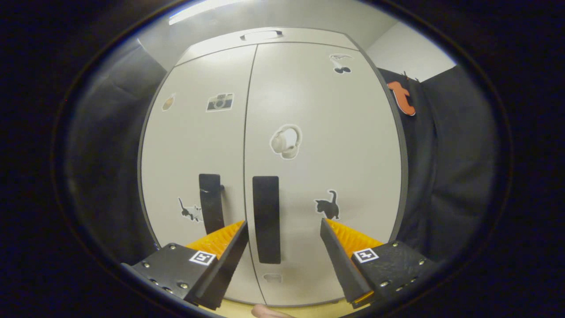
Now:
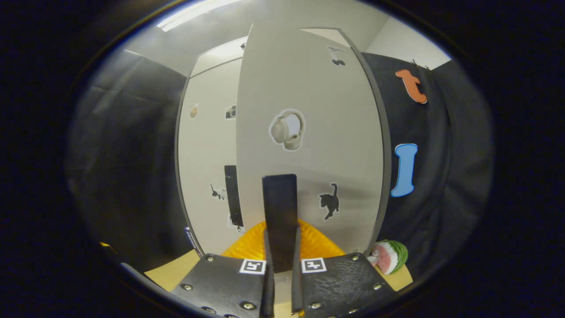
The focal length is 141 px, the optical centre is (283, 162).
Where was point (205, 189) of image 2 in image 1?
[173, 204]
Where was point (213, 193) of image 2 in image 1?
[184, 212]
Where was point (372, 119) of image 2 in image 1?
[385, 125]
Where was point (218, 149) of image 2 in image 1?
[191, 152]
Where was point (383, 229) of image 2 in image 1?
hidden
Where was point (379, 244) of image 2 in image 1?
hidden
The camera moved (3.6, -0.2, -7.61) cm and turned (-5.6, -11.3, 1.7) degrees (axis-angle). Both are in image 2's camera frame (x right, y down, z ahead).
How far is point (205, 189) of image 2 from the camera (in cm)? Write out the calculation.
In image 1: (173, 204)
Lens distortion: too large to triangulate
Depth by eye ≈ 31.8 cm
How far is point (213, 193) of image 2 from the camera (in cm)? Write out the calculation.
In image 1: (184, 212)
Lens distortion: too large to triangulate
Depth by eye ≈ 31.4 cm
